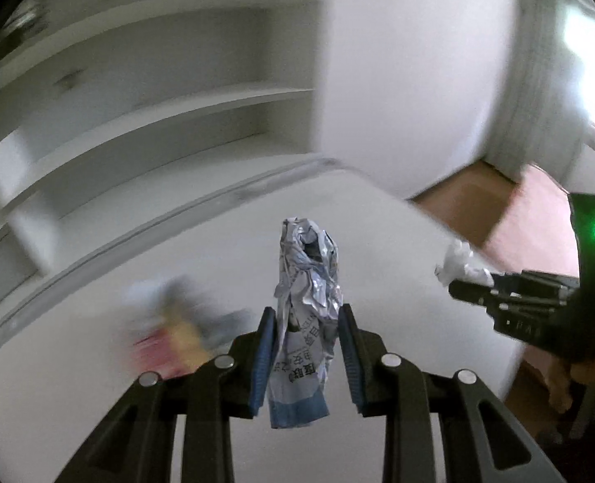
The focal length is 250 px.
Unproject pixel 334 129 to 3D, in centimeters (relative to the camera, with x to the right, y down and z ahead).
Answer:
(11.8, -36.4, 75.7)

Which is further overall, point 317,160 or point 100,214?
point 317,160

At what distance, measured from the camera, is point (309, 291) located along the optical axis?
11.4cm

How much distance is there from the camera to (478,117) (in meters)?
1.493

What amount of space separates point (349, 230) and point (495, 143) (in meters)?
2.994

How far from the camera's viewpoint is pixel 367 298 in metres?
0.238

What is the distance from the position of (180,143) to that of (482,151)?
9.790ft

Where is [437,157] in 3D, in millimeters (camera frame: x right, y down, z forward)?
(904, -561, 1408)

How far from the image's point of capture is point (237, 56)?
37.0 cm

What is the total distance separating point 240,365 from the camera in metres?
0.078

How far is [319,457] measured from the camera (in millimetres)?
133

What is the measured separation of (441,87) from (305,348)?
4.544 ft

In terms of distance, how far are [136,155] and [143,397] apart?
44.6 cm

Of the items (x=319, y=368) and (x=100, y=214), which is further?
(x=100, y=214)

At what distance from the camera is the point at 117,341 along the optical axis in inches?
7.24

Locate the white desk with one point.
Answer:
(100, 395)

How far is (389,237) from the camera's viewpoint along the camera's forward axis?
0.303 metres

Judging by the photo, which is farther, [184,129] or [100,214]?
[184,129]
